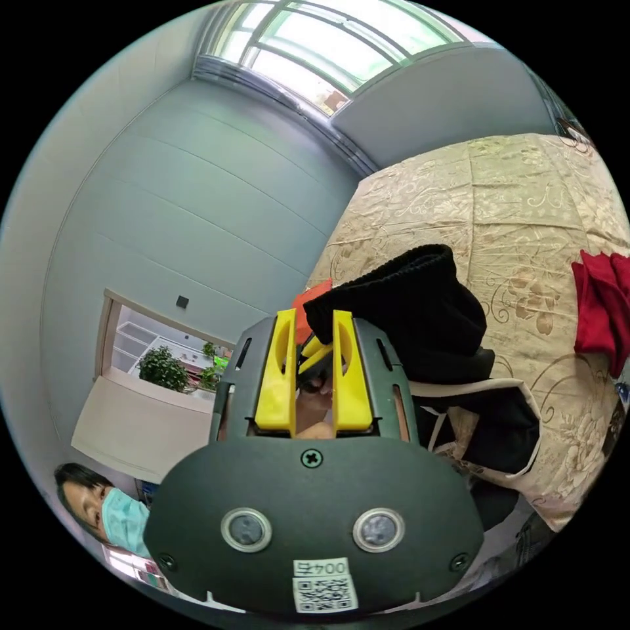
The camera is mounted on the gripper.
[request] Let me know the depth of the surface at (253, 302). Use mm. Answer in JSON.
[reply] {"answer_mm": 2537}
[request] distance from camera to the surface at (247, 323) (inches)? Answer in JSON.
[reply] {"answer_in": 99.2}
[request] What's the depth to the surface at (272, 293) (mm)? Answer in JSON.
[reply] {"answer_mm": 2646}
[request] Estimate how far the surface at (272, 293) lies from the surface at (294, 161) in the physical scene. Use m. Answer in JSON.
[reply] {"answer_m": 2.089}
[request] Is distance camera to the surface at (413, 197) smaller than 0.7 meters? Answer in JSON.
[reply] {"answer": false}
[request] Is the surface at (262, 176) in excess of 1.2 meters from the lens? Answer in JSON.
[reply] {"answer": true}
